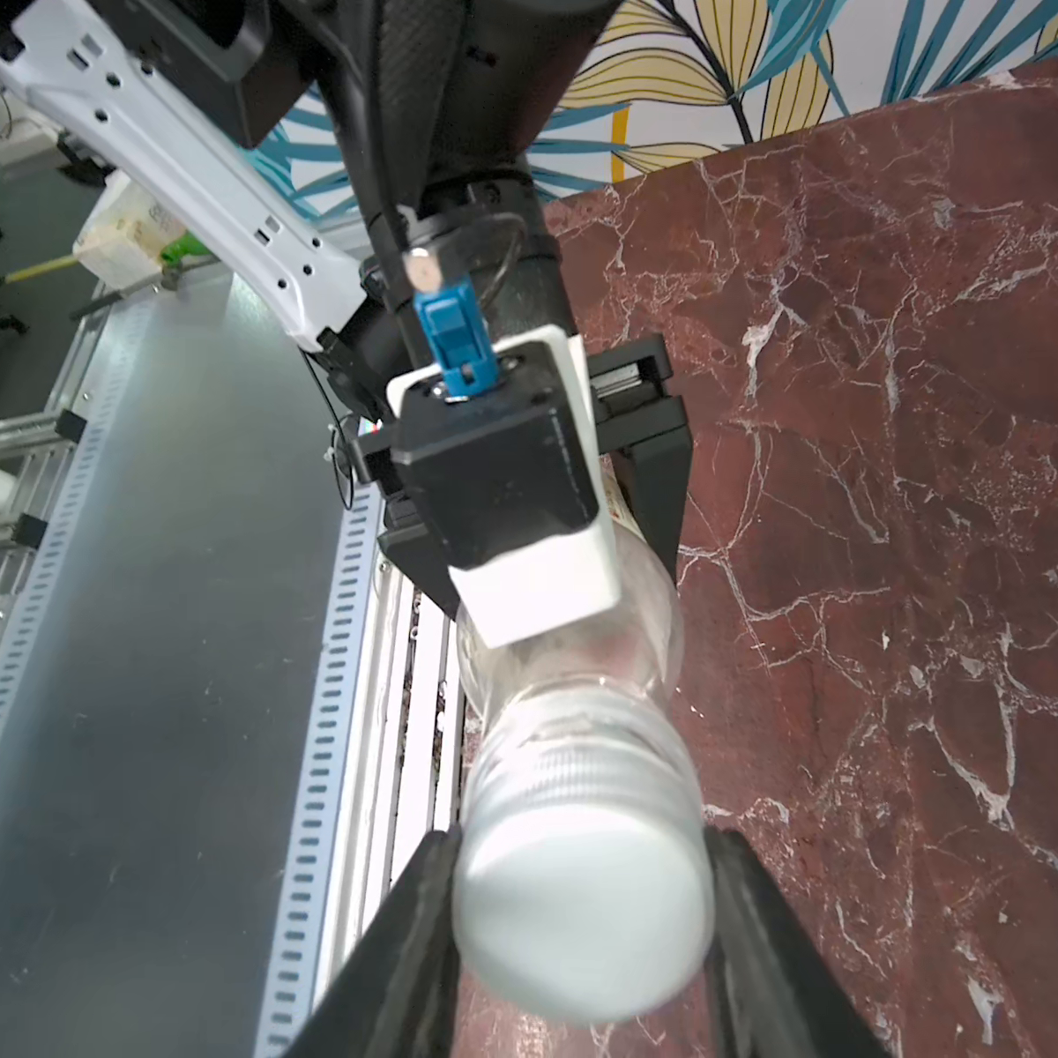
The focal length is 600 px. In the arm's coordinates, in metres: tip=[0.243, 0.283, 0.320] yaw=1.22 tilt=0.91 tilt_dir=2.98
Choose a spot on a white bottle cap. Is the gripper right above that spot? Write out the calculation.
White bottle cap: pixel (580, 924)
Where the gripper would land: (591, 859)
Error right in the image ~ 0.002 m
Error up in the image ~ -0.007 m
Image right, in the arm's axes = (cos(yaw), sin(yaw)) = (cos(1.22), sin(1.22)) = (0.344, 0.939)
Image up, in the arm's axes = (-sin(yaw), cos(yaw)) = (-0.939, 0.344)
Move = error right * image right + error up * image up = 0.002 * (0.344, 0.939) + (-0.007) * (-0.939, 0.344) = (0.007, -0.001) m
Goal = tip + move = (0.243, 0.283) + (0.007, -0.001) = (0.250, 0.282) m
Distance to move = sqrt(0.007**2 + (-0.001)**2) = 0.007 m
Lined up (within 0.02 m)? 0.007 < 0.02, so yes
